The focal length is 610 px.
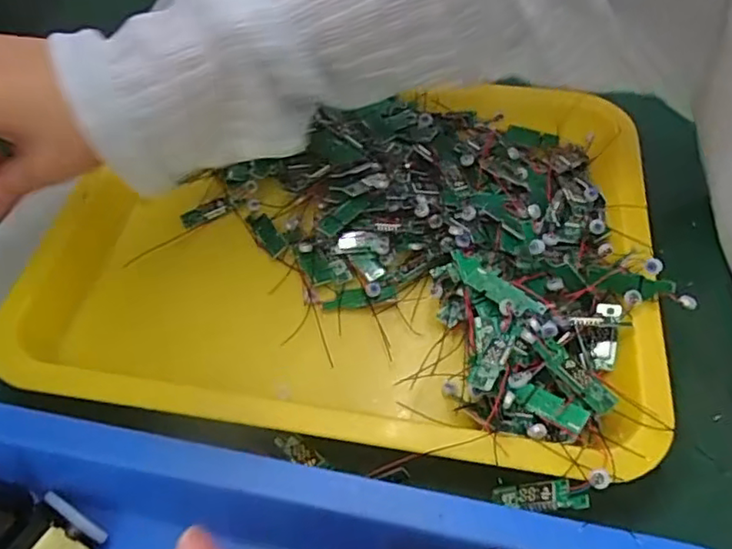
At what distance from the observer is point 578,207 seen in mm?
358

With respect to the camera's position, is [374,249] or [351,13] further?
[374,249]

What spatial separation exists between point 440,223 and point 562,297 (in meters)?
0.079

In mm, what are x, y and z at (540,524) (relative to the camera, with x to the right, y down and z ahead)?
(68, 98, 240)

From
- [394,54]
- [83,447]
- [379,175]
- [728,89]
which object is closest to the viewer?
[83,447]

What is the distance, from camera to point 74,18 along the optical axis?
4.108 feet

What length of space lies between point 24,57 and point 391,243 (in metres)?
0.202

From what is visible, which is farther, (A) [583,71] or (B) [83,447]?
(A) [583,71]

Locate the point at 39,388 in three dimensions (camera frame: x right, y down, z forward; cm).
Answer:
(-15.5, 5.4, 28.8)

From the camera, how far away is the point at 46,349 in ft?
0.996

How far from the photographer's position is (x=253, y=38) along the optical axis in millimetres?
283

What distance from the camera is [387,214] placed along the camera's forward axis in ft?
1.184

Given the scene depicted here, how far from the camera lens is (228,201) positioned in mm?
392

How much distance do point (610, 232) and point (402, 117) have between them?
0.151 m

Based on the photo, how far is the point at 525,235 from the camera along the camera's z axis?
1.100ft

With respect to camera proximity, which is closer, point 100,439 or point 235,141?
point 100,439

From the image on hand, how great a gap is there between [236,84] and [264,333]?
0.427ft

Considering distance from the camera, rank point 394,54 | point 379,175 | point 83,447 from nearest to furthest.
point 83,447 → point 394,54 → point 379,175

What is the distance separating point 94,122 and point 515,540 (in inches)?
9.77

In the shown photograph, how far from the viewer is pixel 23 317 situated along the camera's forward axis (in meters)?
0.311

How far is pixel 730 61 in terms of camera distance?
0.912ft

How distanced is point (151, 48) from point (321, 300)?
0.155 meters

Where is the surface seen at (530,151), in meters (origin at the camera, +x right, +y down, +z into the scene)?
(0.109, -0.081, 0.409)
